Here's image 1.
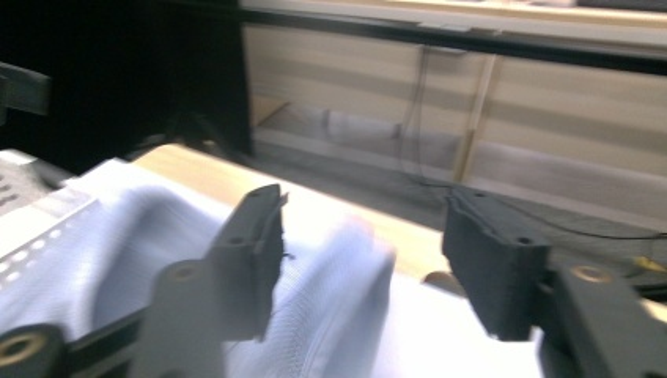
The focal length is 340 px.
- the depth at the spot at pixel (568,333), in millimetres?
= 60
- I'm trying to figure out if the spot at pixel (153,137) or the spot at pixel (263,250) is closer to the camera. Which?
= spot at pixel (263,250)
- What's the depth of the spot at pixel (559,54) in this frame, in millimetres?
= 781
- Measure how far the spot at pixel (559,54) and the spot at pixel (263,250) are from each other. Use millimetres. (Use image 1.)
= 943
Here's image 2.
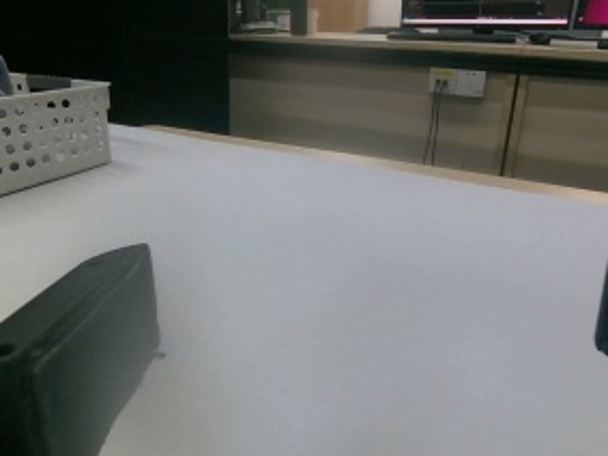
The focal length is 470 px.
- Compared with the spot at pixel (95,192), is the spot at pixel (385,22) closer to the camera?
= no
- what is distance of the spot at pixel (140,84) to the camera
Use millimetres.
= 1495
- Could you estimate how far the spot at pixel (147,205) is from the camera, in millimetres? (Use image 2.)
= 406
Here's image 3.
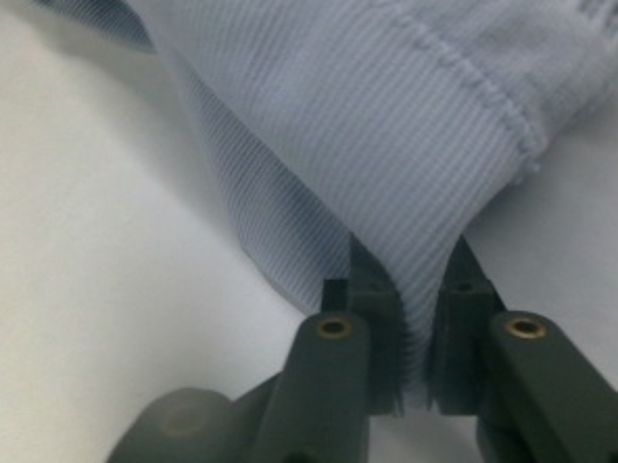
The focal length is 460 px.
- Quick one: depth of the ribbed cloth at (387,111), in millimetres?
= 77
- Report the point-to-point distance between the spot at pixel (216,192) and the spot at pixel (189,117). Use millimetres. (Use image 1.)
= 1020
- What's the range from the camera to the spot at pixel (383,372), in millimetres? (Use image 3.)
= 74
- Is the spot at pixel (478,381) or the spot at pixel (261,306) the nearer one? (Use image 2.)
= spot at pixel (478,381)
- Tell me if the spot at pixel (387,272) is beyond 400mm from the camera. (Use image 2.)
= no
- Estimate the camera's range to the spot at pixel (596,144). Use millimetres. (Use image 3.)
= 123
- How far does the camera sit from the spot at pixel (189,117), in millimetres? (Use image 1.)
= 1402
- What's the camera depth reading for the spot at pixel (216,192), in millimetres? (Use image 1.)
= 518
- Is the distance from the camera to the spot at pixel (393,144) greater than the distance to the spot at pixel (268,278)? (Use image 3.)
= no
